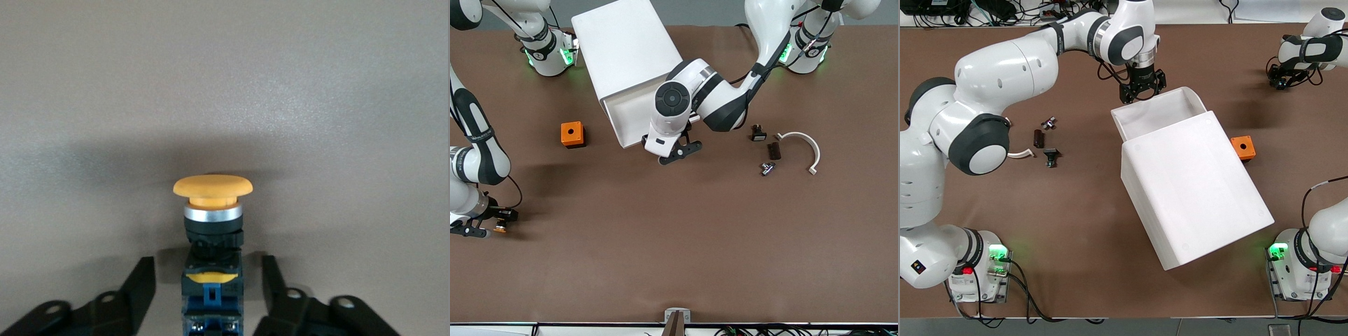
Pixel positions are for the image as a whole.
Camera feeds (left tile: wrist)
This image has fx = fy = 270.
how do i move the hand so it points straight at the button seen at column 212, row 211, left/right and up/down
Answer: Along its own axes, the gripper should go toward the button seen at column 212, row 211 by 4 mm to the right and 43 mm up.
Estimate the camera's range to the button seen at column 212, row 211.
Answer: The z-distance from the camera to the button seen at column 212, row 211 is 130 mm.
